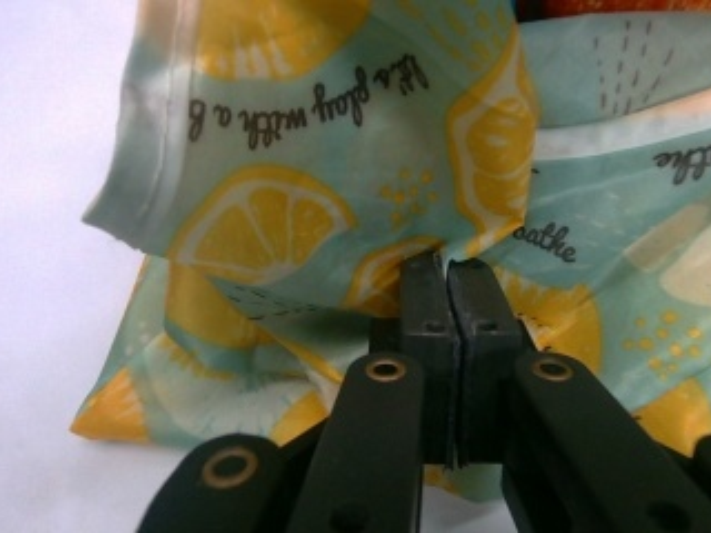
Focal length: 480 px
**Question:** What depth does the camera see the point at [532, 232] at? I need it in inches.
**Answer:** 3.9 in

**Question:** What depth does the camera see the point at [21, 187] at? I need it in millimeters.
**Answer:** 139 mm

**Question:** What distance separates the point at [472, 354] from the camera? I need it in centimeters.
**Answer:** 7.8 cm

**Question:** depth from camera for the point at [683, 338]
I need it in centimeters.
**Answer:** 10.0 cm

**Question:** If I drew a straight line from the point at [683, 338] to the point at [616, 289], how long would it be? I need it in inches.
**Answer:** 0.7 in

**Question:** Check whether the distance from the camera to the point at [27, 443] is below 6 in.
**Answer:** yes

